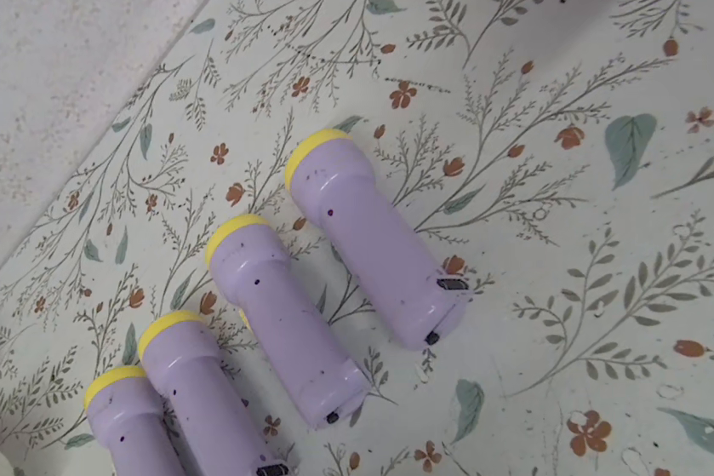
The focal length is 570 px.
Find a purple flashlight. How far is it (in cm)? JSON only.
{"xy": [419, 299], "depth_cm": 25.4}
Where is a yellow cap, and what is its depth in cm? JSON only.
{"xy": [130, 369], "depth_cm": 35.7}
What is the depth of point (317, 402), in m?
0.275
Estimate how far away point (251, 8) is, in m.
0.438
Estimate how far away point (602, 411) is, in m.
0.231
